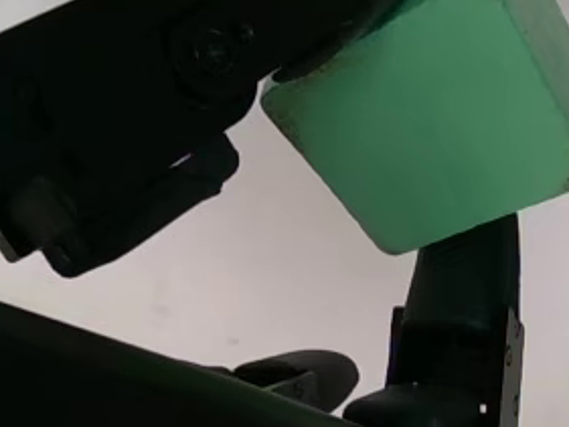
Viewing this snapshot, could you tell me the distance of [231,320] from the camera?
50.2 centimetres

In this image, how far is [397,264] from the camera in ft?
1.51

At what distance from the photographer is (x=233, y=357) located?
20.92 inches

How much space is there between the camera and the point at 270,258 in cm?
45.8

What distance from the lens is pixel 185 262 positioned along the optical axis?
1.510 ft

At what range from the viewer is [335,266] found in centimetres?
46.2

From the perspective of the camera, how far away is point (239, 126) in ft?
1.27

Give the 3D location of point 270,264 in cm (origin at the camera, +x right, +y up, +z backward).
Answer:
(-0.8, -2.9, -46.1)

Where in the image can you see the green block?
(436, 96)

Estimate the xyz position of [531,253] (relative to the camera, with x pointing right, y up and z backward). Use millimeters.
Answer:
(141, -23, -449)

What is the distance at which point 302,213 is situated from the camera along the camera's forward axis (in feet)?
1.41
